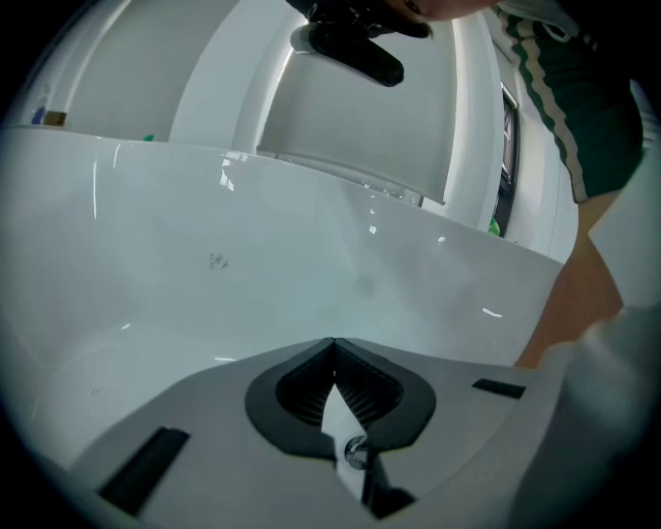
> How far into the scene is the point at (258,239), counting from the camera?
9.6 inches
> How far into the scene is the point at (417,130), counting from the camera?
17.3 inches
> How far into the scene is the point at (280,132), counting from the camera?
15.3 inches
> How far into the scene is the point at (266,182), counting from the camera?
8.7 inches
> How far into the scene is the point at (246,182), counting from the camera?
8.5 inches
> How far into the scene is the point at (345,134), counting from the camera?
16.5 inches
